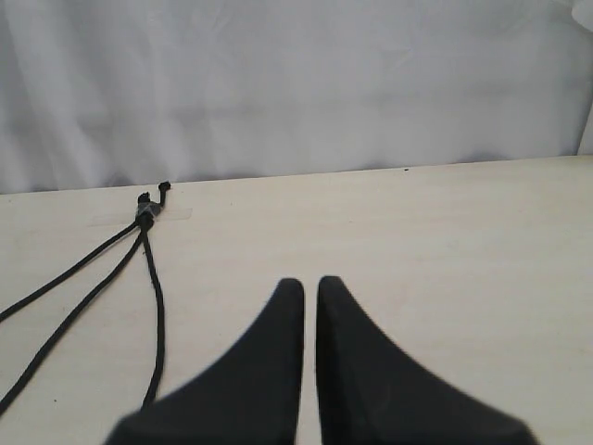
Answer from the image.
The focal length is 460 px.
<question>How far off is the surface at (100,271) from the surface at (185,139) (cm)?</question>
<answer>Close to 27 cm.</answer>
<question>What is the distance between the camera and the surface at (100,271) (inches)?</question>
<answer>It's about 21 in away.</answer>
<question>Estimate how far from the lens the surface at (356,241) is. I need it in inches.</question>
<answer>Looks like 22 in.</answer>
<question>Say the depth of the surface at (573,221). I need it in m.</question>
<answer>Depth: 0.56 m.</answer>
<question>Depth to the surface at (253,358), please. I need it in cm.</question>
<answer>I'd estimate 8 cm.</answer>
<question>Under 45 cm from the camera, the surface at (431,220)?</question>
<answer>No.</answer>
